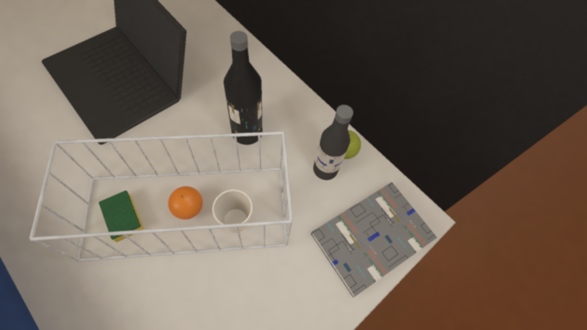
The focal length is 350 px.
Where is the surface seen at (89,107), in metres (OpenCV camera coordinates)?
(-0.496, -0.141, 0.859)

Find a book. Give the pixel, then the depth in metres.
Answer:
[372, 238], 0.750 metres

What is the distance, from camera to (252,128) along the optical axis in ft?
2.611

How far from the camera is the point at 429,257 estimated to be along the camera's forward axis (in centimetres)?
161.6

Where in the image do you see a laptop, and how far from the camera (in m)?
(124, 69), 0.917 m

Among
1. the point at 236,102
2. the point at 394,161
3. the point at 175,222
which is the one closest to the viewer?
the point at 236,102

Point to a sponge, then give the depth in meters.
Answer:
(120, 215), 0.728 meters

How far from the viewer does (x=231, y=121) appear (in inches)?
31.09

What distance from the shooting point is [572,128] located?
2012 millimetres

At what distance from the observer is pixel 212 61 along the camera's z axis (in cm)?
96.6

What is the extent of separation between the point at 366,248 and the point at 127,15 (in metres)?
0.820

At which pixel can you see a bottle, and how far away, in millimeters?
[243,91], 683 millimeters

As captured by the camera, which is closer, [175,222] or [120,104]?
[175,222]

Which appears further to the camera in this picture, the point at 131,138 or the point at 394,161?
the point at 394,161

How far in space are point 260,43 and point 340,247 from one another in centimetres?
61.8

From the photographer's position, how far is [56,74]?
0.896m

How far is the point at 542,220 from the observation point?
173.8 cm

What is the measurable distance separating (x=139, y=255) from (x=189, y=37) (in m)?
0.615

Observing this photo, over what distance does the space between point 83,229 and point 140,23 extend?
1.656 ft

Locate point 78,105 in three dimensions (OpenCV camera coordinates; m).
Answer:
(-0.521, -0.144, 0.859)

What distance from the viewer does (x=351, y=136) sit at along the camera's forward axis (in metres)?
0.811
